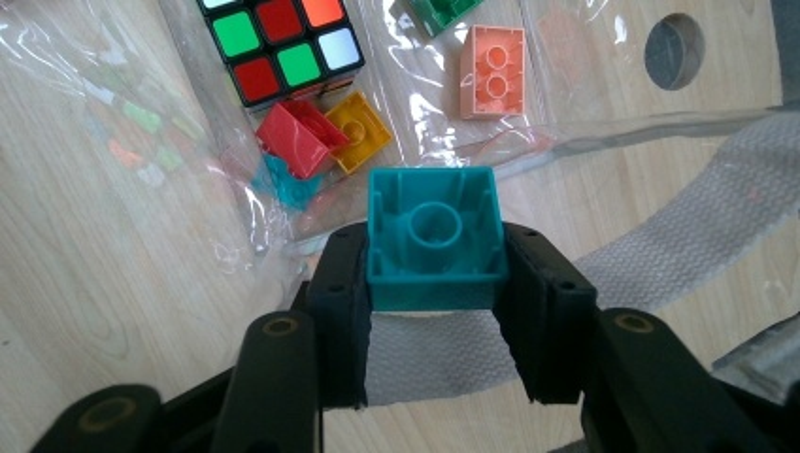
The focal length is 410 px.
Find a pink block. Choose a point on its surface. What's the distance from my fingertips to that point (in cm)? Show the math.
Where the fingertips would meet: at (431, 250), depth ≈ 11.2 cm
Pink block: at (493, 51), depth ≈ 23.1 cm
Ahead = object depth - fingertip depth = 23.1 - 11.2 = 11.9 cm
Right of the fingertips ≈ 4.4 cm
Down from the fingertips ≈ -10.5 cm
Distance = √(ahead² + right² + down²) = √(11.9² + 4.4² + (-10.5)²) = 16.5 cm
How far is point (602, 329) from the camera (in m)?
0.06
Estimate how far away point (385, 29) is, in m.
0.23
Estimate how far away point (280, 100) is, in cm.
18.1
